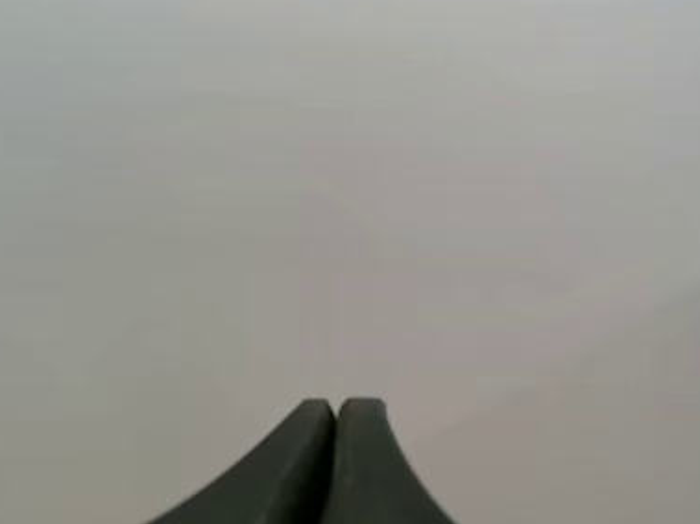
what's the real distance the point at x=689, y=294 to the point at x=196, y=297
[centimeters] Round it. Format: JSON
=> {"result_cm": 28}
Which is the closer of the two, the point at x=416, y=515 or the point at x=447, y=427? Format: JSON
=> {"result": "point at x=416, y=515"}
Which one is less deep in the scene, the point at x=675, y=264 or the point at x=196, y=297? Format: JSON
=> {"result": "point at x=675, y=264"}
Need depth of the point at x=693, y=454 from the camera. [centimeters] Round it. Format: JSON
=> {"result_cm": 42}
